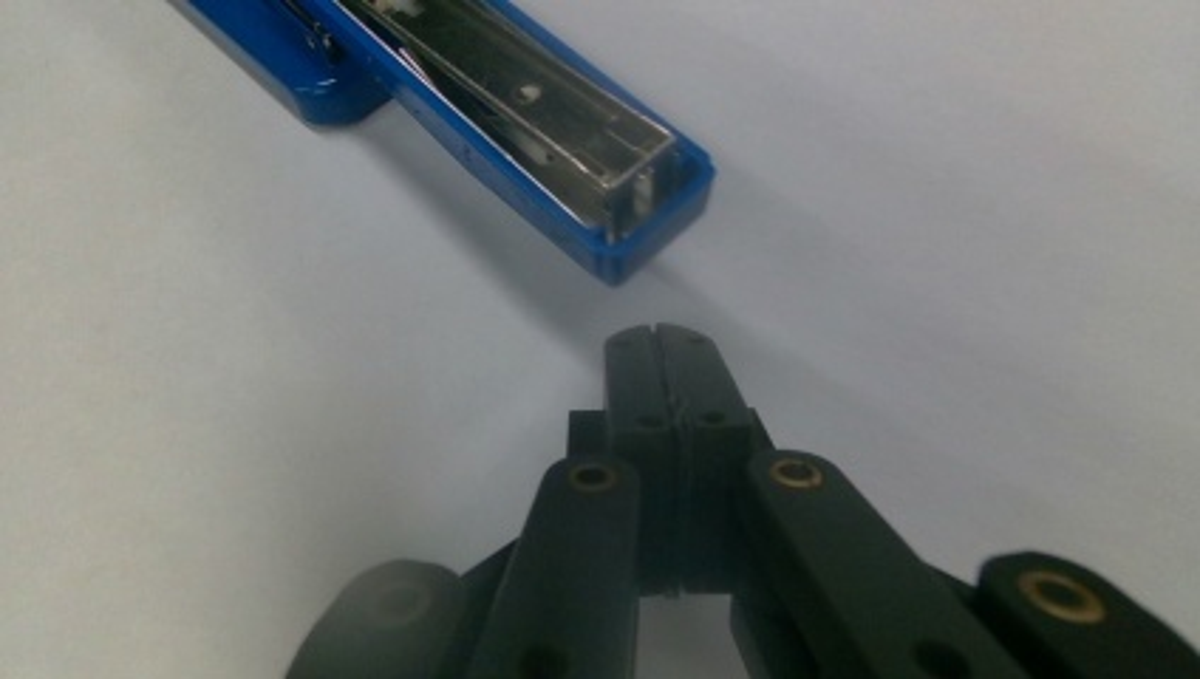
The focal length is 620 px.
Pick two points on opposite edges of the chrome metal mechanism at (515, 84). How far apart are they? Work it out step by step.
True size ≈ 1.7 cm
Opposite edges: (478, 127), (546, 50)
Size in the image = √((546 − 478)² + (127 − 50)²) = 103 px
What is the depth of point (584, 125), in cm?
9.4
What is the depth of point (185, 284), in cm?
12.7
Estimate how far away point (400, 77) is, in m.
0.11
